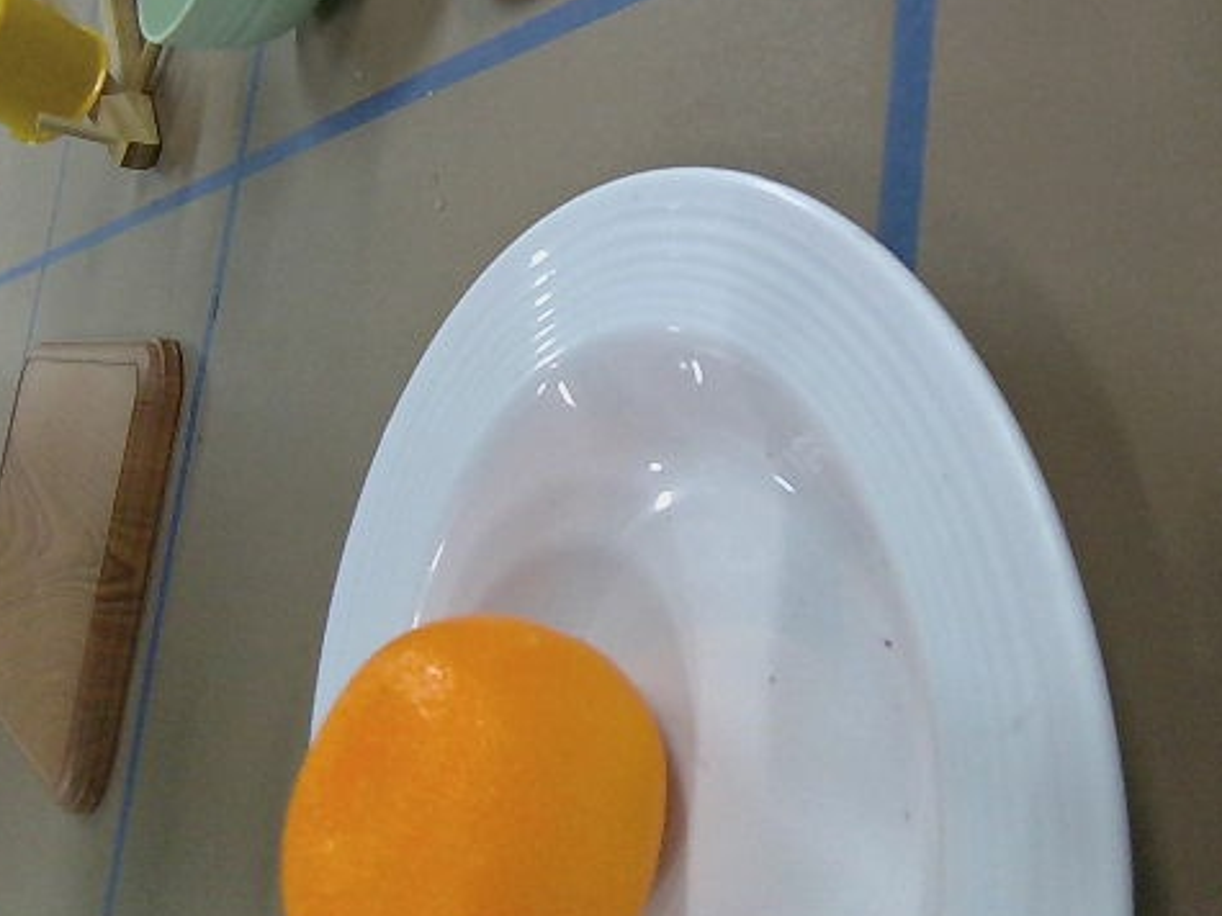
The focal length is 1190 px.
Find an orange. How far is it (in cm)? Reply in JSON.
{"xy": [479, 791], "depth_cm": 21.1}
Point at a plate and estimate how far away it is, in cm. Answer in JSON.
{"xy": [695, 438], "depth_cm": 23.4}
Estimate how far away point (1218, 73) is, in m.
0.18
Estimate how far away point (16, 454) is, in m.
0.73
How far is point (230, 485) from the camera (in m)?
0.48
